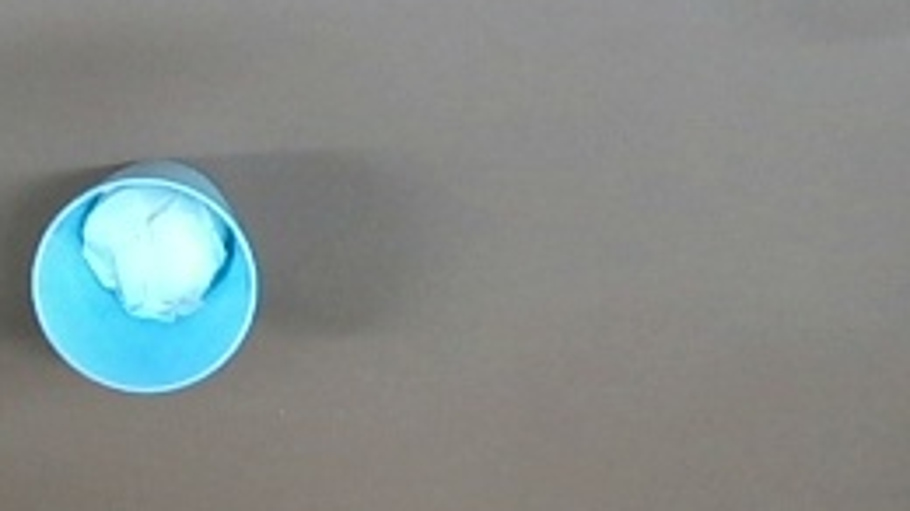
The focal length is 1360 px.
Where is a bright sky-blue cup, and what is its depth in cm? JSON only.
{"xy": [134, 355], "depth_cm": 50.9}
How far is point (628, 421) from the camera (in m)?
0.573
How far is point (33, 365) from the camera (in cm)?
56.1
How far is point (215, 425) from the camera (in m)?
0.569
